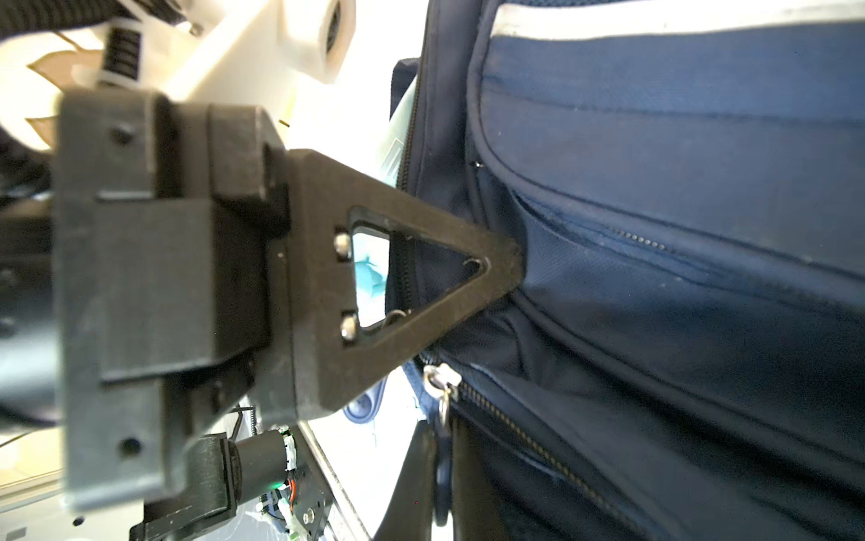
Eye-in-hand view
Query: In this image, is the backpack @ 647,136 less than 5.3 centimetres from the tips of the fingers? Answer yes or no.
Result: No
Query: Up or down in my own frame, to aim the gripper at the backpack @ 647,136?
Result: Up
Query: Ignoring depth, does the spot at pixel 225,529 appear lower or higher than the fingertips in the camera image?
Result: Lower
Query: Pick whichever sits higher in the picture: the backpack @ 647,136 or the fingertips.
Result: The backpack @ 647,136
